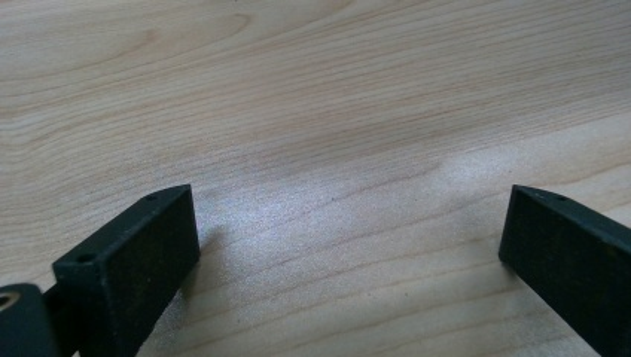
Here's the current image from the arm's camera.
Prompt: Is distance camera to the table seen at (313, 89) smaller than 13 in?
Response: yep

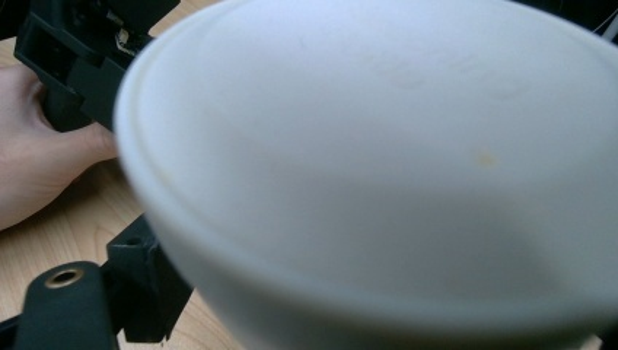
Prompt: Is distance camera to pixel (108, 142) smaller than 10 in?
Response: yep

